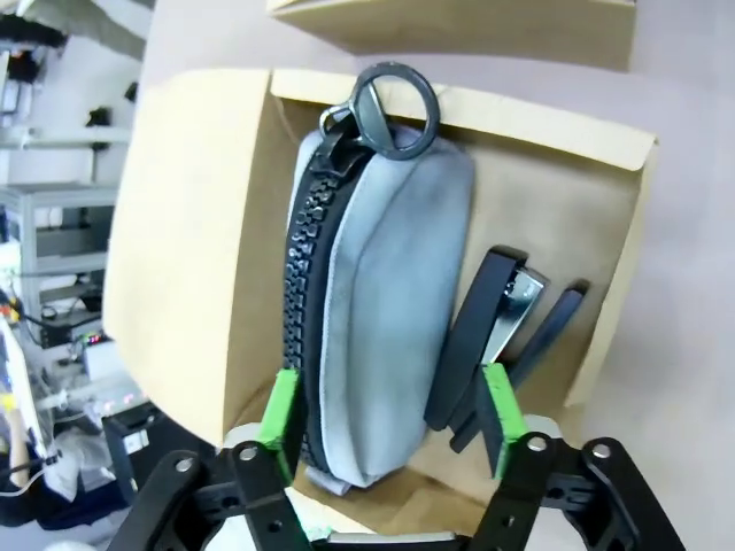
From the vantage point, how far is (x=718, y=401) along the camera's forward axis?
174 mm

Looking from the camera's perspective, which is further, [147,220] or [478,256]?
[147,220]

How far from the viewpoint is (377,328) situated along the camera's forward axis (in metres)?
0.213

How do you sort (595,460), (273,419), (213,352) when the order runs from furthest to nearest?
(213,352), (273,419), (595,460)

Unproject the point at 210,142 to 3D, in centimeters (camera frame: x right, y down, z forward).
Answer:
(-9.2, -8.3, 22.6)

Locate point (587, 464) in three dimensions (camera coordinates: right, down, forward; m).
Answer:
(0.056, 0.046, 0.090)

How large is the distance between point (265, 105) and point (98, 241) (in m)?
2.159

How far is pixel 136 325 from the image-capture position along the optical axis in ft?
1.006

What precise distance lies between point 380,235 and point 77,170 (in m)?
2.965

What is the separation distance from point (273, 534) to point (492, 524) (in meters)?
0.047

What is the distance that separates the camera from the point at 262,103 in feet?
0.663

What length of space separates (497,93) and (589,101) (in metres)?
0.054

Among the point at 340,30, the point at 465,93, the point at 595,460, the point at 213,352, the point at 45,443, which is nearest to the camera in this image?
the point at 595,460

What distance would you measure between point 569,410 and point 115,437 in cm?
191.0

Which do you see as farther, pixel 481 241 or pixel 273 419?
pixel 481 241

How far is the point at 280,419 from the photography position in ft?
0.390

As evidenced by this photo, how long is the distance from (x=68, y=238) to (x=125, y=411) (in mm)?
938

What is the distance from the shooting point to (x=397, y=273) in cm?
20.7

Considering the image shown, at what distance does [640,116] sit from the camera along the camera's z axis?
18.0 centimetres

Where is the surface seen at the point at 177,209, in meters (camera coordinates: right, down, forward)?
(-0.125, -0.048, 0.254)

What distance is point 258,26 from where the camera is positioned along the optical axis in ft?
0.998

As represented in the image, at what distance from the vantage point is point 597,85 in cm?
18.9

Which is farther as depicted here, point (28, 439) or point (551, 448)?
point (28, 439)
